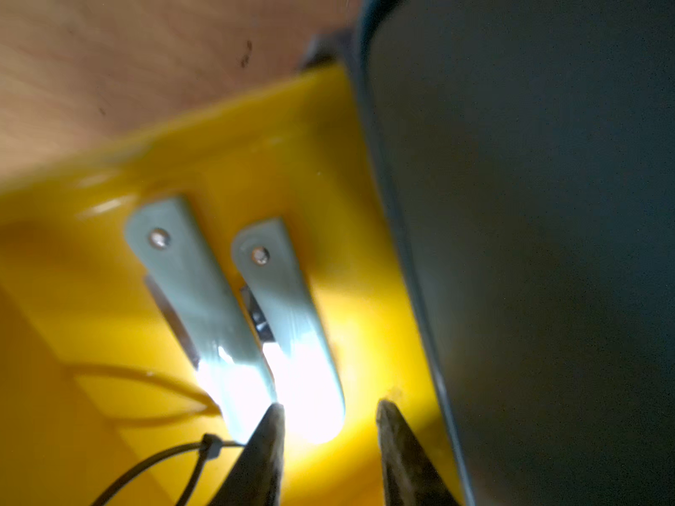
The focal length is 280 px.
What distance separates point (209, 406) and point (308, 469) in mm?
67

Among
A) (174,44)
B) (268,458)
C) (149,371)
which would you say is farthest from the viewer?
(174,44)

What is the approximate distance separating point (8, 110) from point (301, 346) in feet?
0.56

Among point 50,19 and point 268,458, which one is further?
point 50,19

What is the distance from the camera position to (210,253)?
10.6 cm

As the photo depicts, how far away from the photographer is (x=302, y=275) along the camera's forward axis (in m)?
0.12

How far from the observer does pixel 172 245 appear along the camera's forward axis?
0.325 ft

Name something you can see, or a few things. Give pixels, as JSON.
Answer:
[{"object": "open yellow drawer", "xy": [218, 127]}]

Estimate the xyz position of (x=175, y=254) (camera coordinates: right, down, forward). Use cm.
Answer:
(-5.9, 0.1, 10.0)

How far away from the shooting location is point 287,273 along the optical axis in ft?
0.38

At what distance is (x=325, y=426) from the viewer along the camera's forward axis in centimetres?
13.6

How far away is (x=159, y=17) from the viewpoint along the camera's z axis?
0.14 m

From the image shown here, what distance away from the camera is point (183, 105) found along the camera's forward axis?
15.4 centimetres

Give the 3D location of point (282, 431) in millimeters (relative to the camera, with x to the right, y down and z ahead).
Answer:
(-17, 52, 86)

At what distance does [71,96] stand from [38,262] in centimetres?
9.2

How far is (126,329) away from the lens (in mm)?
107

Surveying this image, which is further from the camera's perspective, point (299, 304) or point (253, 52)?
point (253, 52)

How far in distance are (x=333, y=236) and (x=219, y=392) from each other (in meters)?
0.08
